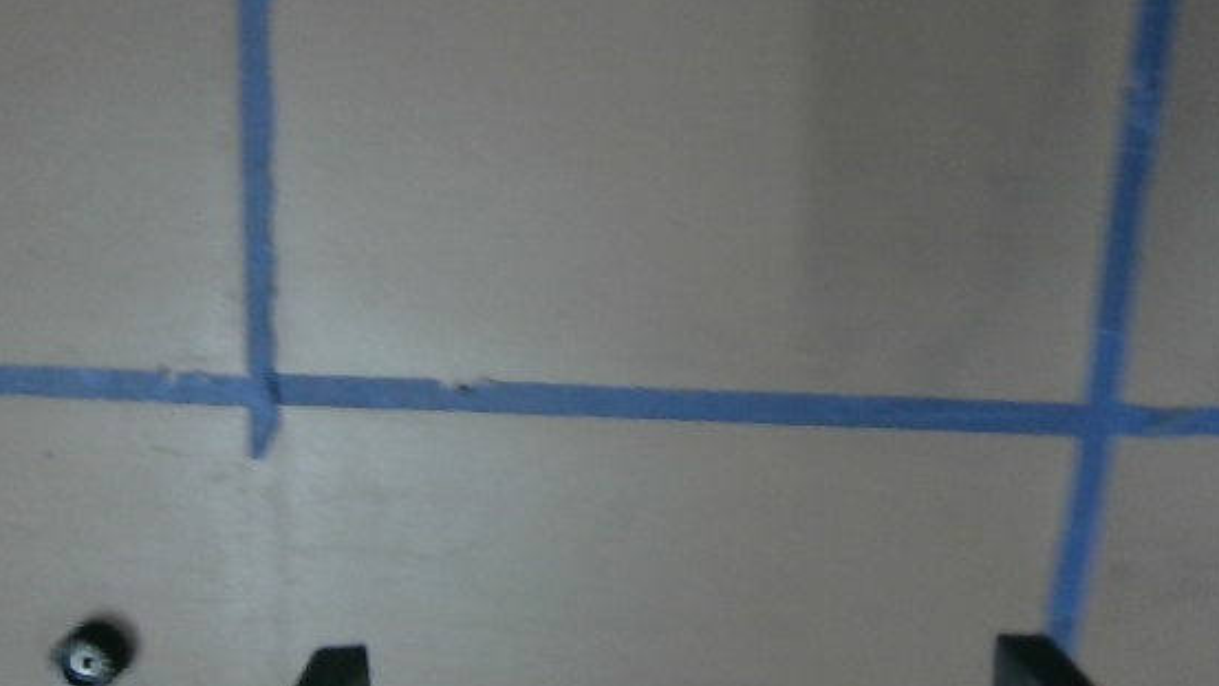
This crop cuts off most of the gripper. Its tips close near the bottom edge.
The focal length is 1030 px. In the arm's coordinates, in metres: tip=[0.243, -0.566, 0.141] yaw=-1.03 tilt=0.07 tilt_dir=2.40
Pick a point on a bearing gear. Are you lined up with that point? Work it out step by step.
Bearing gear: at (91, 656)
Going straight down, the gripper lands at: (676, 424)
Gap right in the image ≈ -0.189 m
Gap up in the image ≈ -0.077 m
Image right, in the arm's axes = (cos(yaw), sin(yaw)) = (cos(-1.03), sin(-1.03)) = (0.515, -0.857)
Image up, in the arm's axes = (-sin(yaw), cos(yaw)) = (0.857, 0.515)
Move = gap right * image right + gap up * image up = -0.189 * (0.515, -0.857) + (-0.077) * (0.857, 0.515) = (-0.163, 0.122) m
New position = tip + move = (0.243, -0.566) + (-0.163, 0.122) = (0.080, -0.444) m
Distance to move = sqrt((-0.163)^2 + 0.122^2) = 0.204 m
Lined up (within 0.02 m)? 0.204 >= 0.02, so no
